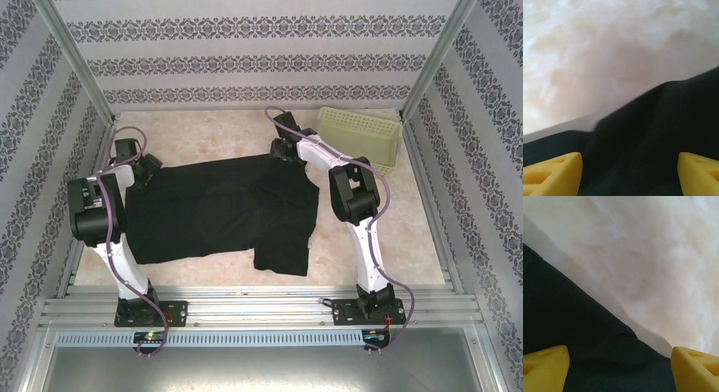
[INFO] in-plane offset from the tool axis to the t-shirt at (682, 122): 35 millimeters to the right, 12 millimeters up.
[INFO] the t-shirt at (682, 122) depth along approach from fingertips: 22 millimeters.
